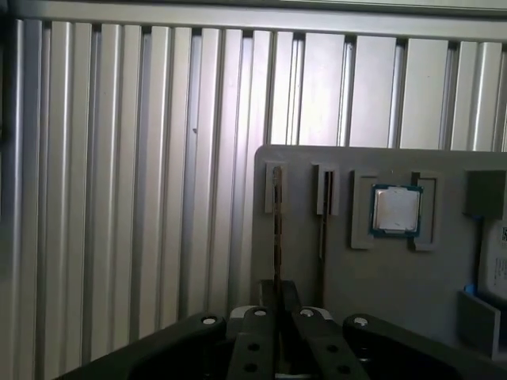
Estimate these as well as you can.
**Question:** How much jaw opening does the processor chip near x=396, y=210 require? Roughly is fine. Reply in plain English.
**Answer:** The true width of the processor chip near x=396, y=210 is 4 cm.

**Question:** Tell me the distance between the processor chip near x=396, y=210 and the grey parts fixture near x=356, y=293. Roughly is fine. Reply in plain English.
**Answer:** The real-world distance between the processor chip near x=396, y=210 and the grey parts fixture near x=356, y=293 is approximately 7 cm.

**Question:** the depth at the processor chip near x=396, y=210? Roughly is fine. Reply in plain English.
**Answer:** Relative to the camera, the processor chip near x=396, y=210 sits at a depth of 23 cm.

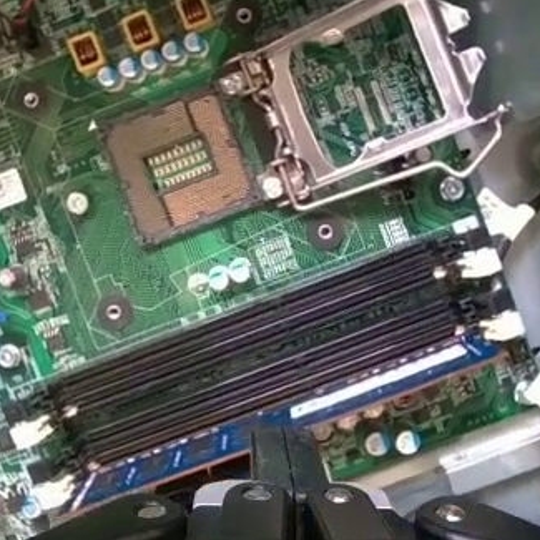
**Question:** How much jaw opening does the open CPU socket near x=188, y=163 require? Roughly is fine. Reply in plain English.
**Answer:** The true width of the open CPU socket near x=188, y=163 is 4 cm.

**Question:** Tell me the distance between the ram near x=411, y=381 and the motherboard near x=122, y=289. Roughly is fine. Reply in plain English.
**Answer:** The real-world distance between the ram near x=411, y=381 and the motherboard near x=122, y=289 is approximately 10 cm.

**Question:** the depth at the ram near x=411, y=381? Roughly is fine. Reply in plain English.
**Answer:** Relative to the camera, the ram near x=411, y=381 sits at a depth of 18 cm.

